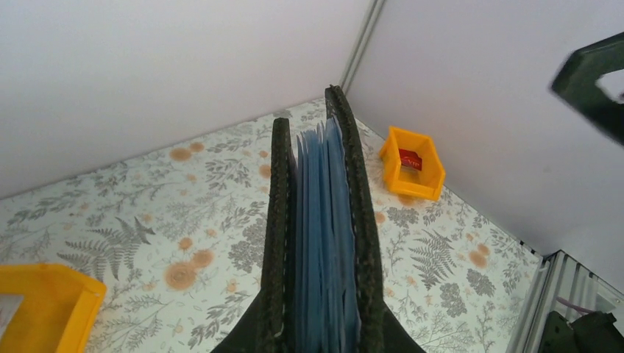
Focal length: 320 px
In this image, the depth of point (179, 155) is roughly 64.2 cm.
Of the two, the card holder seen at (324, 220) and point (525, 120), the one nearest the camera is the card holder seen at (324, 220).
Of point (335, 195) and point (595, 222), the more remote from the camera is point (595, 222).
Looking through the camera, point (181, 126) is about 64.8 cm away.
